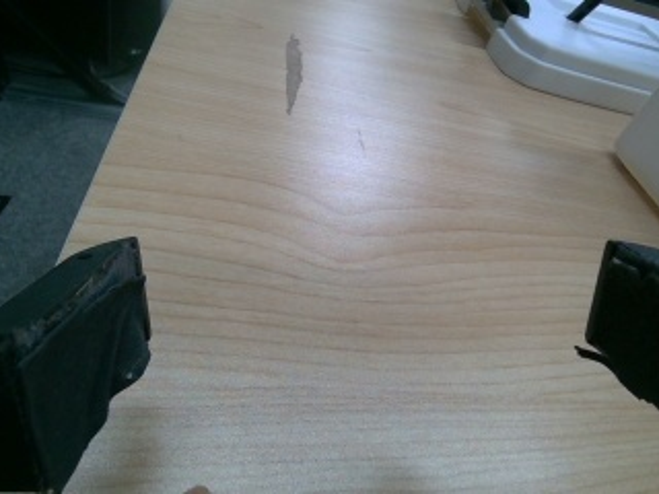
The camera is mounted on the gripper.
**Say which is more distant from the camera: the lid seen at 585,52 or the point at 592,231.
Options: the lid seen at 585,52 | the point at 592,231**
the lid seen at 585,52

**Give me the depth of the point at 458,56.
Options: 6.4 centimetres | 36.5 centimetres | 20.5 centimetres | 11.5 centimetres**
36.5 centimetres

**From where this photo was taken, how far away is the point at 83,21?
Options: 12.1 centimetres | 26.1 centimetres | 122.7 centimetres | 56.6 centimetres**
122.7 centimetres

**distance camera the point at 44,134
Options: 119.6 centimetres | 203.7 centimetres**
119.6 centimetres

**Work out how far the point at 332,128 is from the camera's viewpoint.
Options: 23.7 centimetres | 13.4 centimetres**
23.7 centimetres

